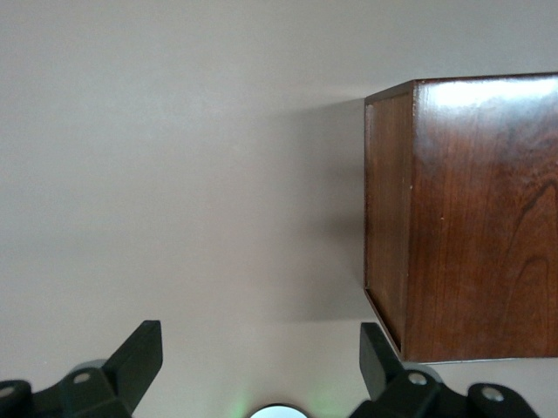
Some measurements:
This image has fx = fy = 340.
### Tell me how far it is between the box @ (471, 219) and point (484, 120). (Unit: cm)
10.9

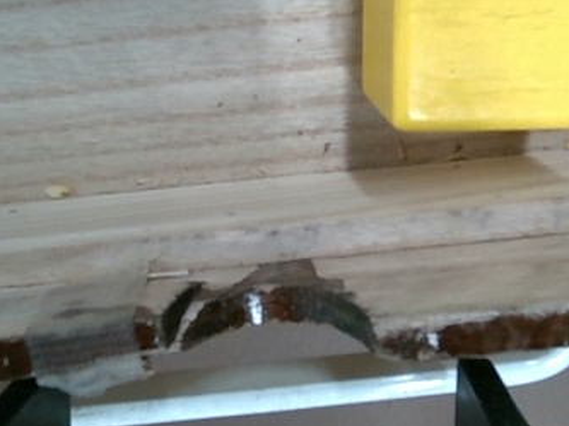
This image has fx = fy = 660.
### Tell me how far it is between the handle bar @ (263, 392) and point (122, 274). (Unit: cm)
7.2

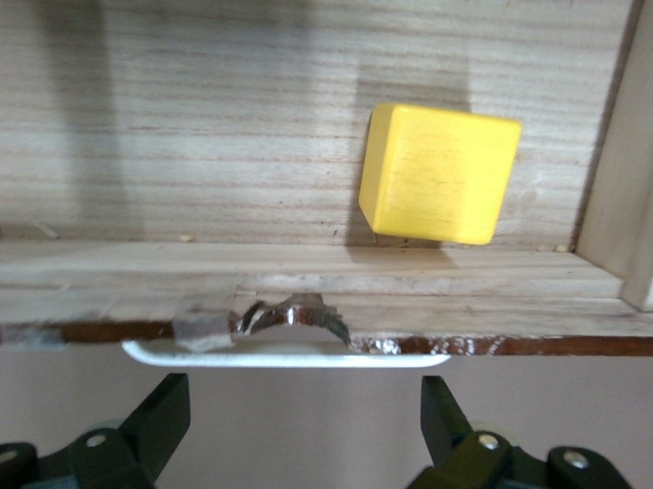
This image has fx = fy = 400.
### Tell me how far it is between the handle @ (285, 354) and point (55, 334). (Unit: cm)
12.9

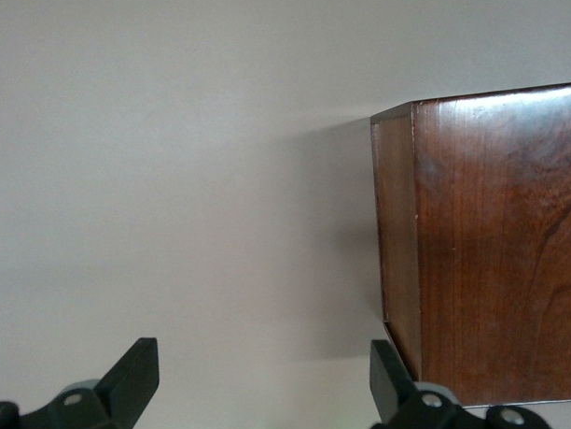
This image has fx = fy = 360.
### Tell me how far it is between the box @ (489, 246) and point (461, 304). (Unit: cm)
6.9

